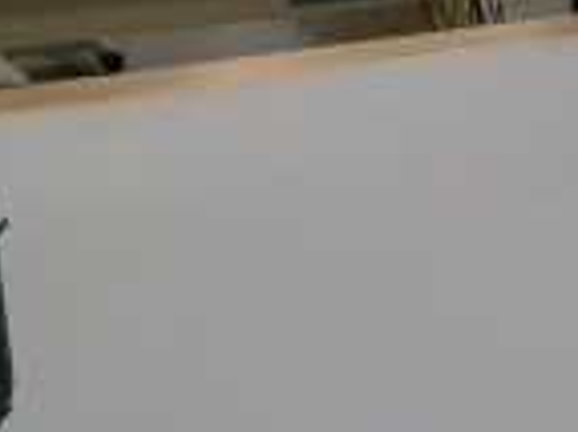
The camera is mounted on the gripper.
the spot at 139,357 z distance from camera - 11.2 inches
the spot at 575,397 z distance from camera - 10.5 inches
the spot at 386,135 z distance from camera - 17.4 inches
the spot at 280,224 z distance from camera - 14.2 inches
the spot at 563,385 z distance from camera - 10.7 inches
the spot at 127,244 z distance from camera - 13.6 inches
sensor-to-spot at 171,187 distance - 15.3 inches
